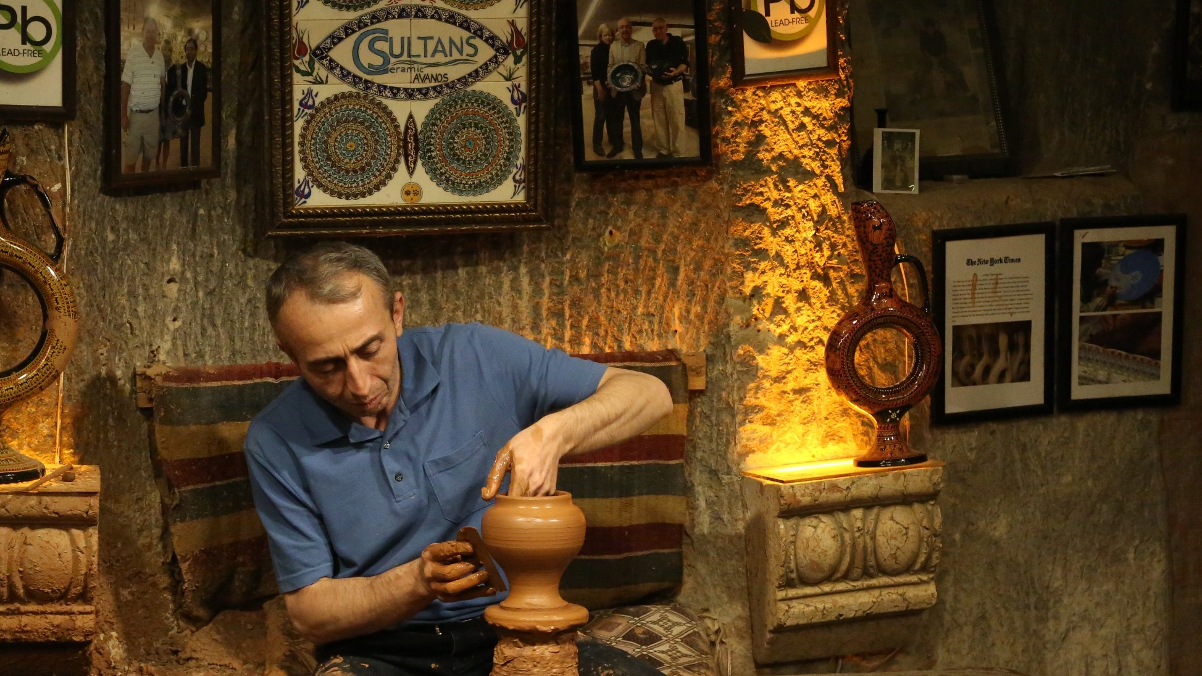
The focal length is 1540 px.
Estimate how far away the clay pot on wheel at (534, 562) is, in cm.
255.3
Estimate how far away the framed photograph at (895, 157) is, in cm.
413.7
